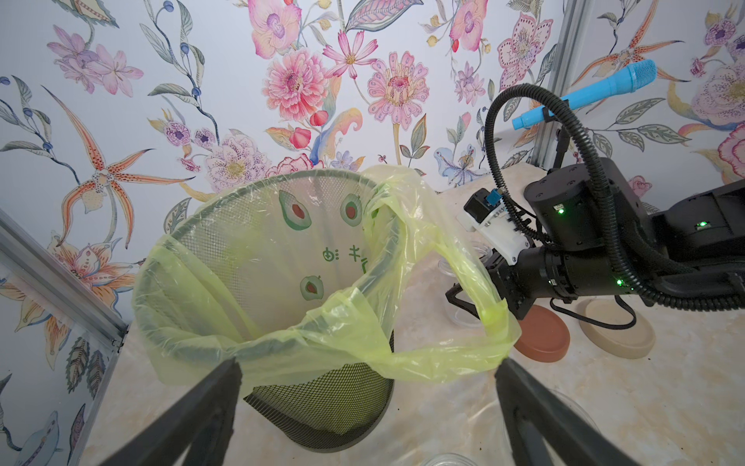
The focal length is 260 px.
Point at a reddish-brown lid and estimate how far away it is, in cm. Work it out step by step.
Location: (541, 343)
Opposite edges: (535, 360), (550, 310)
Span in pixels = sqrt((550 - 535)^2 + (360 - 310)^2) = 52 px
Physical span ≈ 8.0 cm
Depth = focal length * physical span / span in pixels = 260 * 8.0 / 52 = 40.0 cm
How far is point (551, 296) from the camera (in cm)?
28.8
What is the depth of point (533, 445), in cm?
8.1
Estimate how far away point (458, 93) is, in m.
0.634
